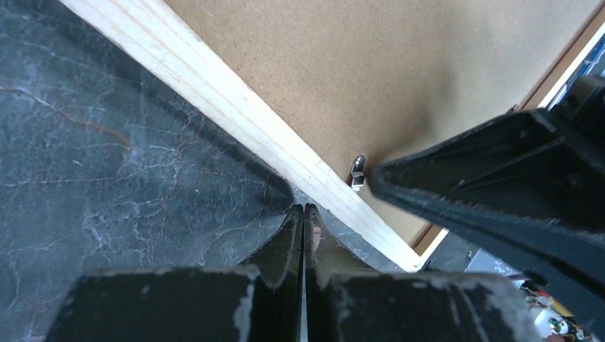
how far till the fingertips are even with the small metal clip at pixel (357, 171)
0.018 m

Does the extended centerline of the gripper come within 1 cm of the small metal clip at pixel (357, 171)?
Nope

